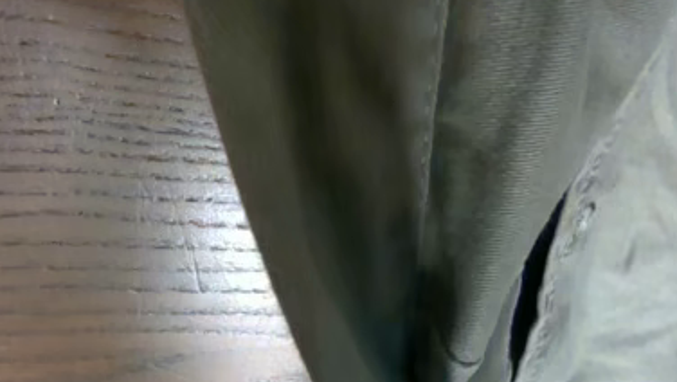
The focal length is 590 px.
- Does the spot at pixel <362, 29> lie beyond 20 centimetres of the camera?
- no
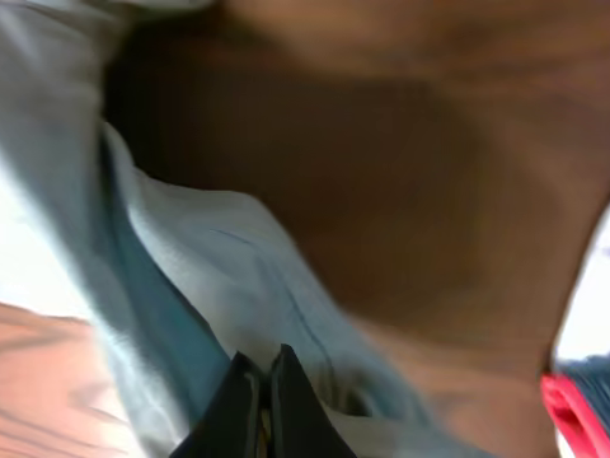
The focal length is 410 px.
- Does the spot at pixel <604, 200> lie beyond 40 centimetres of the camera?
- no
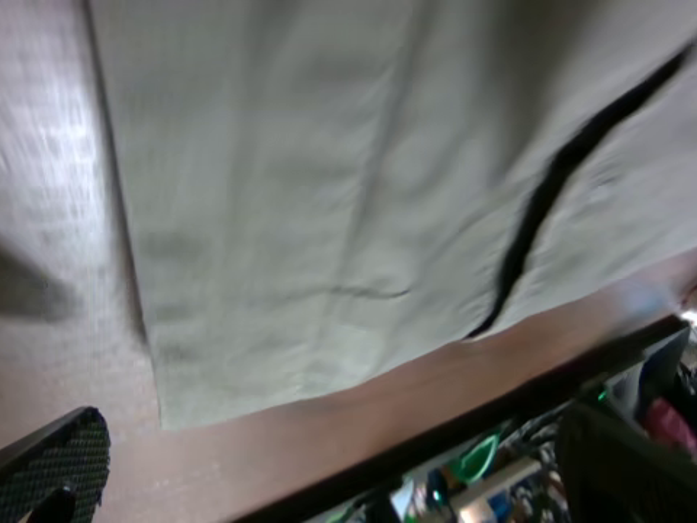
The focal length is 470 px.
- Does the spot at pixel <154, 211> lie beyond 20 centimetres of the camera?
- no
